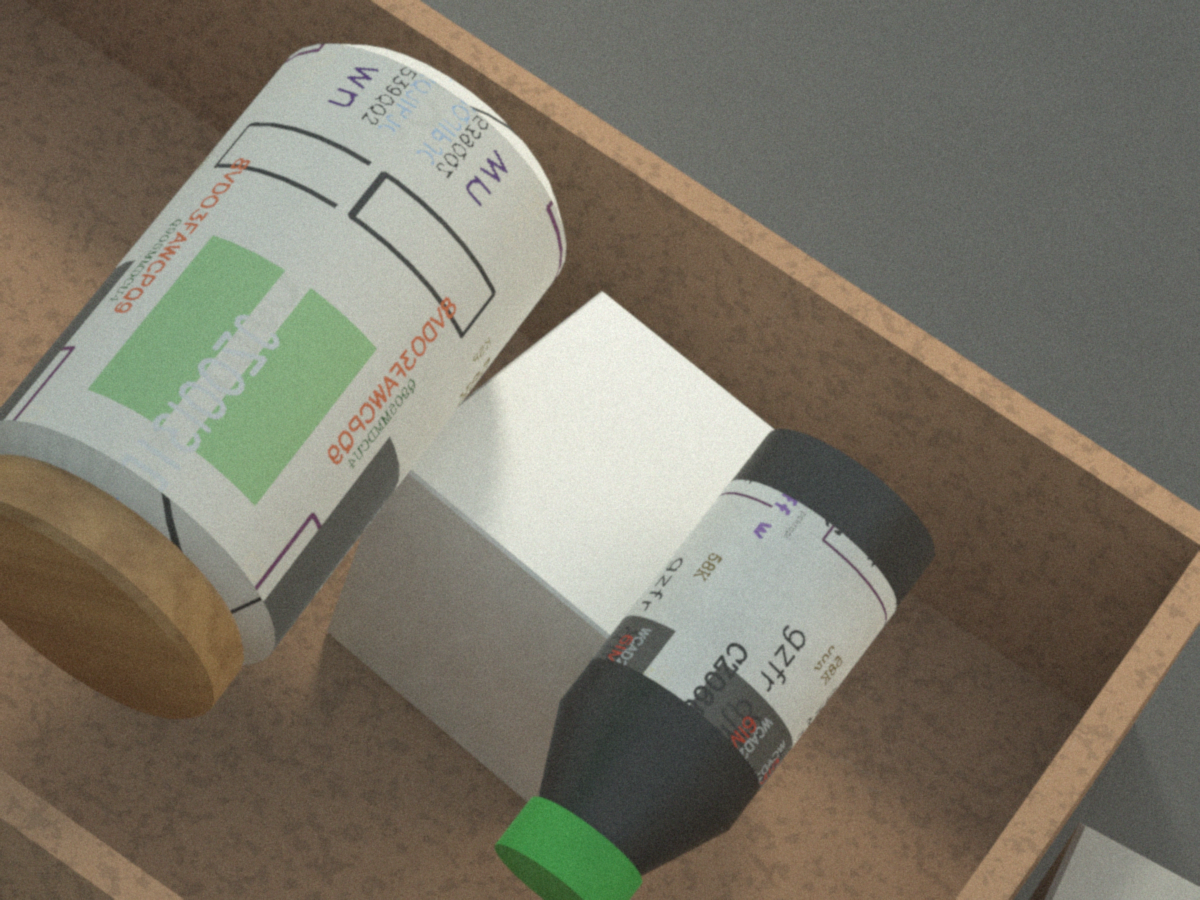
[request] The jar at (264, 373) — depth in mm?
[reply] 802 millimetres
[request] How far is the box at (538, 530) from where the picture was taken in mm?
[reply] 865 millimetres
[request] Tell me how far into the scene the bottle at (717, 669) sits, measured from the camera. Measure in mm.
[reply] 816 millimetres
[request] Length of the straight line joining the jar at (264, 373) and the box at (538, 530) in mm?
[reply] 91 millimetres
